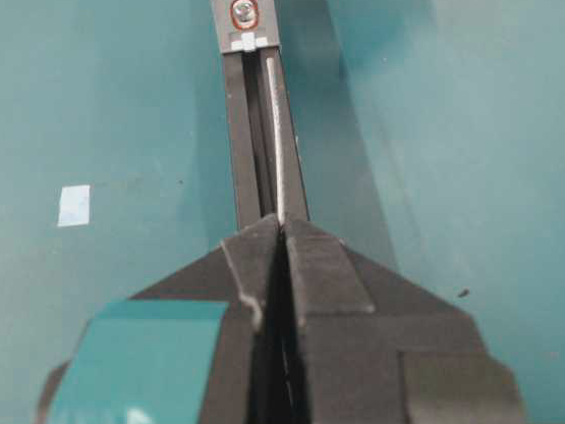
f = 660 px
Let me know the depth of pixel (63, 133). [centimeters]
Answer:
24.5 cm
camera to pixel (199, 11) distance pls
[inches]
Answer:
11.0 in
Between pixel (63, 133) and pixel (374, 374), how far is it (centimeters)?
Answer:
20.2 cm
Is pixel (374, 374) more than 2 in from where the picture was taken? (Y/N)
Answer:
Y
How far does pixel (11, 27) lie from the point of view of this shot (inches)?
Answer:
11.0 in
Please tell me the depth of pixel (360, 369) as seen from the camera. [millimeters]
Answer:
72 mm
